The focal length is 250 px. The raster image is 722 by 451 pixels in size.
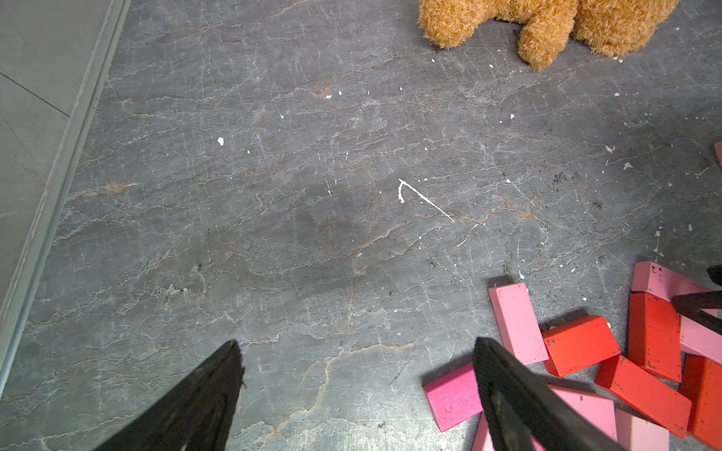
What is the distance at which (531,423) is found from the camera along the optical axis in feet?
0.208

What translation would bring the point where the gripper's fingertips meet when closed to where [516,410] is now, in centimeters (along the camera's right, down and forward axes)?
(4.3, 0.0, -2.6)

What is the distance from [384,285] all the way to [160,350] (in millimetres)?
202

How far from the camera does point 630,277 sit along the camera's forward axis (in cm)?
24.0

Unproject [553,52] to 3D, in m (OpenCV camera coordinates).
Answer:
(0.218, -0.173, 0.284)

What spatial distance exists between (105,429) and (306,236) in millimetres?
214

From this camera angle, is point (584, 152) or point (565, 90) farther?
point (565, 90)

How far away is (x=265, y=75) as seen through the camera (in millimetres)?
299

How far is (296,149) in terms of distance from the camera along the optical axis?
0.895 feet

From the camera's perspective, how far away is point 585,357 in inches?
8.21

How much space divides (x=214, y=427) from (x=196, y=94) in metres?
0.321

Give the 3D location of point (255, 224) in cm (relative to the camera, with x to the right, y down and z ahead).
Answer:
(-10.4, 0.8, 25.0)

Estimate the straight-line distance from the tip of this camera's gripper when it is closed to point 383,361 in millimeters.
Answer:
141

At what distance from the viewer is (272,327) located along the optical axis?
0.736 ft

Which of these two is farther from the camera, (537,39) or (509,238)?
(537,39)

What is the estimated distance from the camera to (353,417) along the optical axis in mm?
206

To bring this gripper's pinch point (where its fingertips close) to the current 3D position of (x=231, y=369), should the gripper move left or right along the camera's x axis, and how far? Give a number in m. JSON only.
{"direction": "left", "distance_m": 0.046}

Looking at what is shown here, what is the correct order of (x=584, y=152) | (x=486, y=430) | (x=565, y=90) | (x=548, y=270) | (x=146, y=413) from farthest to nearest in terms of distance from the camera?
(x=565, y=90) > (x=584, y=152) > (x=548, y=270) > (x=486, y=430) > (x=146, y=413)

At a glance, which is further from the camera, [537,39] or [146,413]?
[537,39]

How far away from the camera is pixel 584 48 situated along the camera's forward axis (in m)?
0.315

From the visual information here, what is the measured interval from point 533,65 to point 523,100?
4.5 cm

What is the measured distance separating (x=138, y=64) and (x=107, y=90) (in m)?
0.045

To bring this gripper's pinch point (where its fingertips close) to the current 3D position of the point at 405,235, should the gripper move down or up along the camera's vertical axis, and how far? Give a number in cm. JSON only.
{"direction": "up", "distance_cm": 3.3}

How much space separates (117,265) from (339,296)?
0.212 meters

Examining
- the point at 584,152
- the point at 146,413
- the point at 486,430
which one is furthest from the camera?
the point at 584,152

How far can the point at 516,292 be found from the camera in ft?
0.725

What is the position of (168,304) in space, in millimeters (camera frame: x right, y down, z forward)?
(-175, 75, 229)
